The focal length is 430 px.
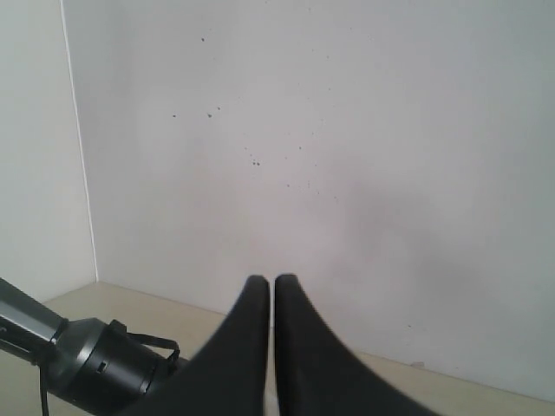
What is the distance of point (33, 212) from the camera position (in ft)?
3.177

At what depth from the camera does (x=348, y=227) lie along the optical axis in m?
0.724

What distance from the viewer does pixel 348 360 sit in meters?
0.075

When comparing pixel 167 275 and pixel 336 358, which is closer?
pixel 336 358

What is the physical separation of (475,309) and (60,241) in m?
0.905

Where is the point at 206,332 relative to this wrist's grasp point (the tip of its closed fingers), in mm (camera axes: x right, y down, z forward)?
(-137, 251, 734)

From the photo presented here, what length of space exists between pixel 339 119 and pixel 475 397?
1.510ft

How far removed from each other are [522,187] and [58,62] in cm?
96.4

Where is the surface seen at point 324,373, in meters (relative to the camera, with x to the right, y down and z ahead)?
(0.008, 0.030, 0.070)

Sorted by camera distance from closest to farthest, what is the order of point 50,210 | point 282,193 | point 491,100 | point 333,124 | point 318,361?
point 318,361
point 491,100
point 333,124
point 282,193
point 50,210

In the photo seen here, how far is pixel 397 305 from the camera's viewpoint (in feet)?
2.312

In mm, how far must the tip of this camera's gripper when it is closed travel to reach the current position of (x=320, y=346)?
41

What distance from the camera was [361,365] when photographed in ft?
0.239

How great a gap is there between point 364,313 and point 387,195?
0.712 feet

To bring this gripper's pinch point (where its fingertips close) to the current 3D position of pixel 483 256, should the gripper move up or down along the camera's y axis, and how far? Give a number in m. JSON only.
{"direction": "down", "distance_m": 0.062}

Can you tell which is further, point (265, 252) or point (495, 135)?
point (265, 252)

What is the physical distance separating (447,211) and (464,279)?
104mm

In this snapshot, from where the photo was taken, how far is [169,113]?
89.9 centimetres

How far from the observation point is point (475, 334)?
64.4 centimetres

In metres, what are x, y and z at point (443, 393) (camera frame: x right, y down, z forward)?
(0.247, 0.300, 0.638)

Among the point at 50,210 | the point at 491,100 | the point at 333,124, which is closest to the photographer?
the point at 491,100

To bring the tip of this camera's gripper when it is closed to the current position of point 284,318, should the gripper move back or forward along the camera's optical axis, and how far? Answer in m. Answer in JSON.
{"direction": "back", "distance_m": 0.028}

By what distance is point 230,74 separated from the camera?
79.3cm

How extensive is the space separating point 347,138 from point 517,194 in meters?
0.253

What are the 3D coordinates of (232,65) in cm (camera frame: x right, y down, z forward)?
(-7.9, -22.9, 78.5)

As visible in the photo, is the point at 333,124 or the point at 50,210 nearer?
the point at 333,124

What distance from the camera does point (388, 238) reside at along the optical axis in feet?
2.255
